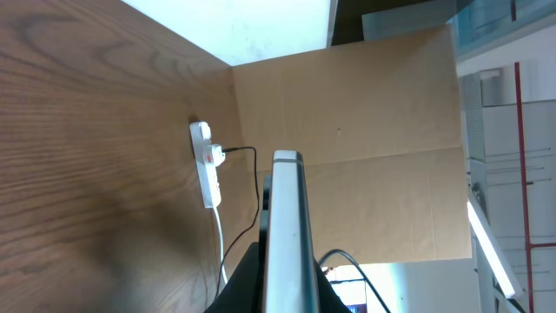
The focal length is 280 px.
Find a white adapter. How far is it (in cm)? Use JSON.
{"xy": [209, 155], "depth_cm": 63.8}
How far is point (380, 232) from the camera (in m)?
1.033
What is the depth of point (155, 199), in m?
0.490
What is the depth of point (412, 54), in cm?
93.8
